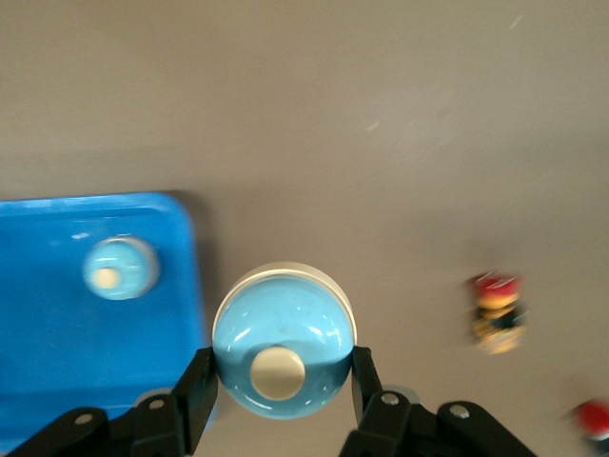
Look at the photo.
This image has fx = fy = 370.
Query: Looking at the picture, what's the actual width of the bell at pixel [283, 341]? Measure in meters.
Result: Around 0.058 m
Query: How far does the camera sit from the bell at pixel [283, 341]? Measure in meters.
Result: Around 0.140 m
